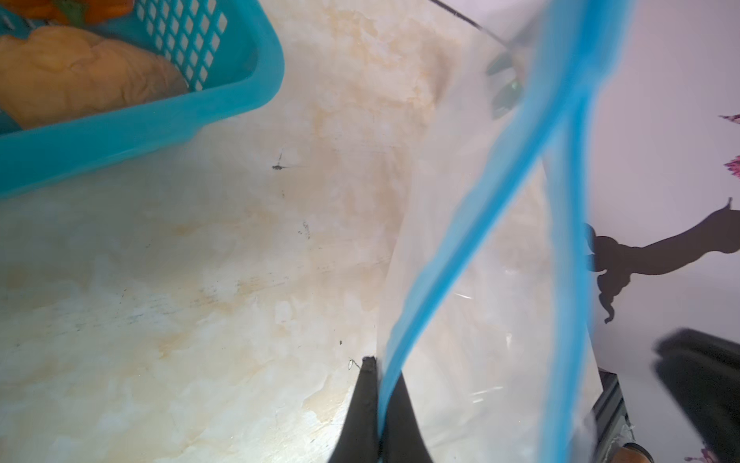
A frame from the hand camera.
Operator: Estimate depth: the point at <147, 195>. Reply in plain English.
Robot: The camera sees the point at <147, 195> at a depth of 18.7 centimeters.
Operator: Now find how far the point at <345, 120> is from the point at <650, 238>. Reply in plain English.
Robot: From the point at <650, 238> to the point at <345, 120> it is 60.3 centimeters.
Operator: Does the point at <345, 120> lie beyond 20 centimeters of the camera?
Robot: Yes
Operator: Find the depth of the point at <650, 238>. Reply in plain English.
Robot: Seen from the camera, the point at <650, 238> lies at a depth of 48.3 centimeters.
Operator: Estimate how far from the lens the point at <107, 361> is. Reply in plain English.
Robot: The scene depth at the point at <107, 361> is 16.4 centimeters.
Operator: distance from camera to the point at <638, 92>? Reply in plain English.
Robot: The range from the camera to the point at <638, 92> is 47.4 centimeters.
